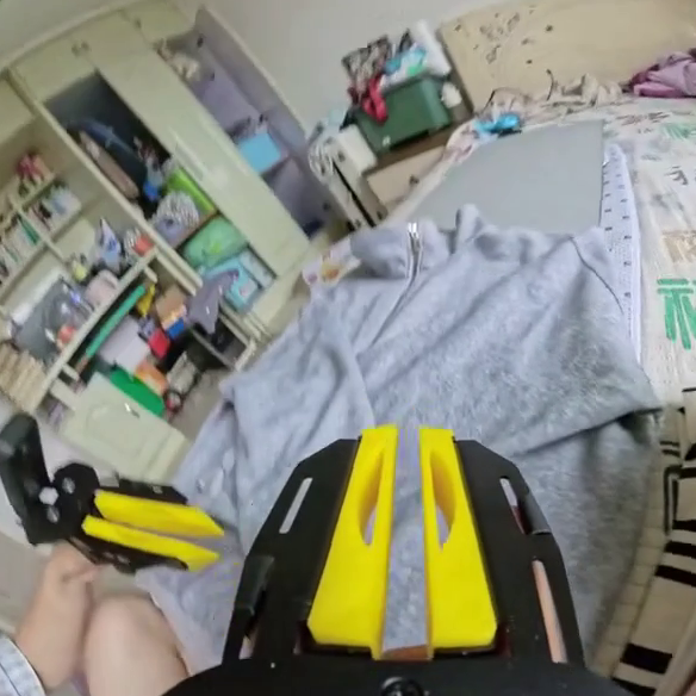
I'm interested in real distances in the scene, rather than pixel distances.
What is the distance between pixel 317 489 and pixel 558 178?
3.412 feet

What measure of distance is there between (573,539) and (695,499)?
0.124 meters

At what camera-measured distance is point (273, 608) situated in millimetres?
54

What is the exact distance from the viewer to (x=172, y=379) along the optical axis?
318.9cm

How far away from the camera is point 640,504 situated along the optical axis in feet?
0.636

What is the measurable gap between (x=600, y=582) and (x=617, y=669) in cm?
8.2

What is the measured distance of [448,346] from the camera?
46.7 cm

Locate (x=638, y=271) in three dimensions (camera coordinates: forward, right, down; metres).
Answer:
(0.405, 0.437, -0.154)

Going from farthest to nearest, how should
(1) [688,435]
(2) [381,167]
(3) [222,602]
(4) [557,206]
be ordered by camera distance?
1. (2) [381,167]
2. (4) [557,206]
3. (3) [222,602]
4. (1) [688,435]

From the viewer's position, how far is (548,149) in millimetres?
1016

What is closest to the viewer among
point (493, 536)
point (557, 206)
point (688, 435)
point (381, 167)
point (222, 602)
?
point (493, 536)

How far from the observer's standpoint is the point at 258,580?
0.061 meters

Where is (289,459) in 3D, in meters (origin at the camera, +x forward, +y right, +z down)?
(0.497, -0.095, 0.166)

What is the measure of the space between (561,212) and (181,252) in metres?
3.008

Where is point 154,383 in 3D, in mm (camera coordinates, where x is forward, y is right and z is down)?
(2951, -1830, 231)

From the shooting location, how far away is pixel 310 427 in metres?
0.519

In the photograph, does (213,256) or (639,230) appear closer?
(639,230)

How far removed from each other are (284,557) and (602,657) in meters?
0.299

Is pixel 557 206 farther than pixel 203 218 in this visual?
No

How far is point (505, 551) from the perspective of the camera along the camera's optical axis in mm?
60

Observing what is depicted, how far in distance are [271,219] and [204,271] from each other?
0.831 metres

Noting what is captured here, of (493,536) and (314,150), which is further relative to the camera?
(314,150)

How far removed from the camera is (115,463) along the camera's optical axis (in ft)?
7.781
